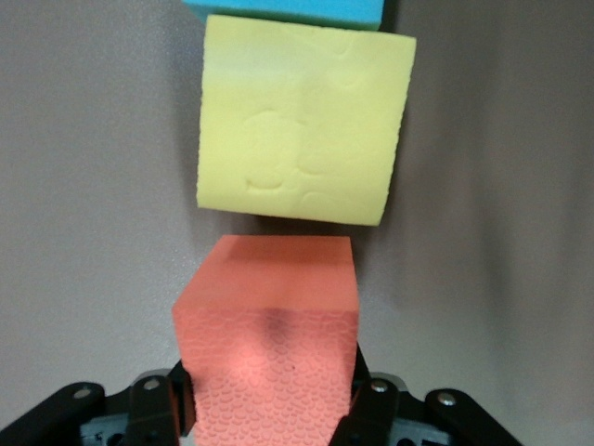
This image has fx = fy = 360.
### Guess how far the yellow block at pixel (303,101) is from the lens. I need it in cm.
Around 10.9 cm

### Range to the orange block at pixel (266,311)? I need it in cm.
Around 11.0 cm

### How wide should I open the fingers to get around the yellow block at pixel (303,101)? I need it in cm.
Around 6.1 cm

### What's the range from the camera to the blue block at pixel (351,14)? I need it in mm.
Around 102 mm

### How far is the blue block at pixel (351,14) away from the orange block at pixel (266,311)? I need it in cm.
Around 9.0 cm

